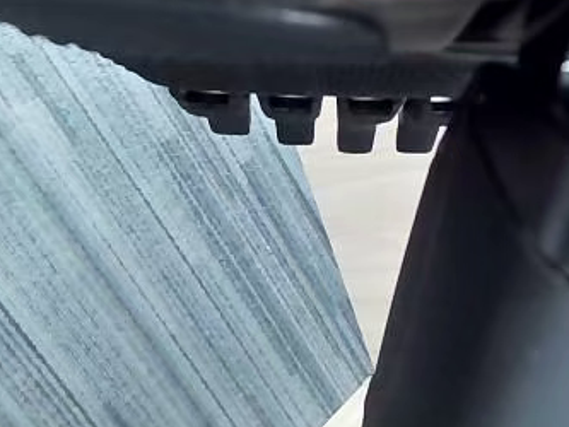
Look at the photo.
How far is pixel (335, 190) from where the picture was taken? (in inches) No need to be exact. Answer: Its depth is about 24 inches.
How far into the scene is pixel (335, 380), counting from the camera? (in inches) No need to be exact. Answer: The camera is 28 inches from pixel (335, 380).
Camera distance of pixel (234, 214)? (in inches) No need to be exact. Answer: Roughly 26 inches.
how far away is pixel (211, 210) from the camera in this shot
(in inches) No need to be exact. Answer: Estimated at 26 inches.
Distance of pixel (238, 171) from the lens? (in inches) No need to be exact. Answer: The camera is 26 inches from pixel (238, 171).
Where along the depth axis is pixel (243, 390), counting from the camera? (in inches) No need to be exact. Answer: Depth: 26 inches.
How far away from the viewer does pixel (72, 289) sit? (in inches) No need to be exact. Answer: Roughly 23 inches.
